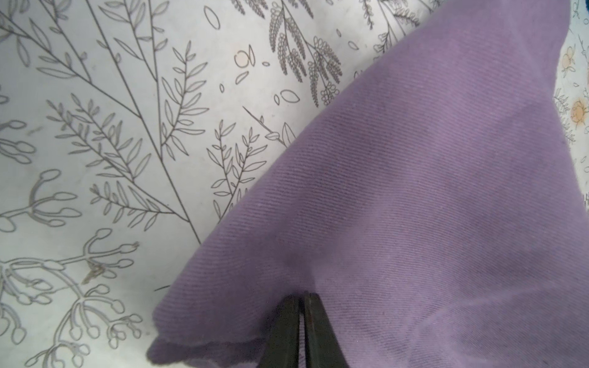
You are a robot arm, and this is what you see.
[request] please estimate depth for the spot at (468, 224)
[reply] Roughly 3.8 inches from the viewpoint.
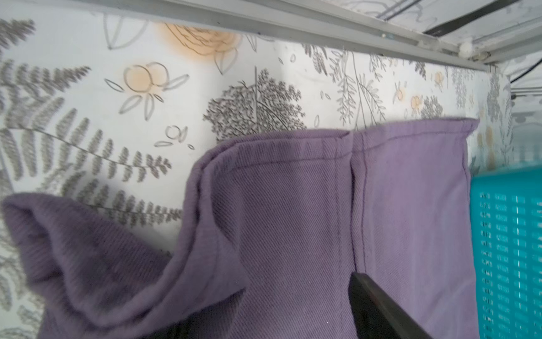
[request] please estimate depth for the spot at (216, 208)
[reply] Roughly 4.2 inches from the viewpoint.
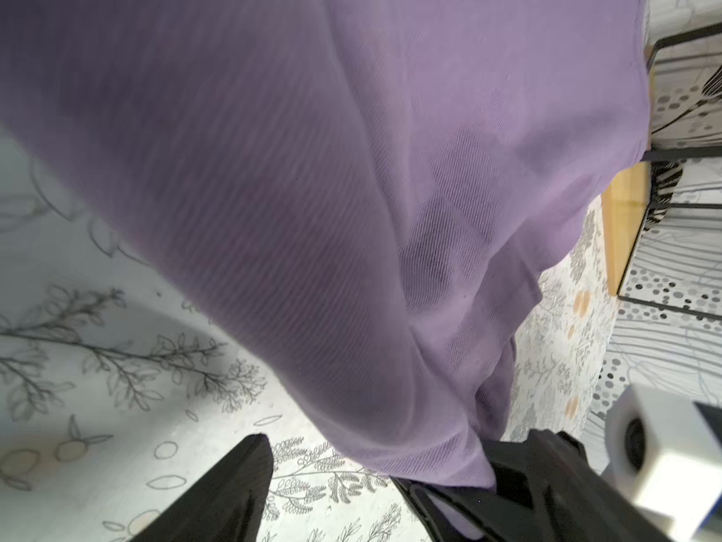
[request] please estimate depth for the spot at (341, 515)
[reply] Roughly 6.5 inches from the viewpoint.
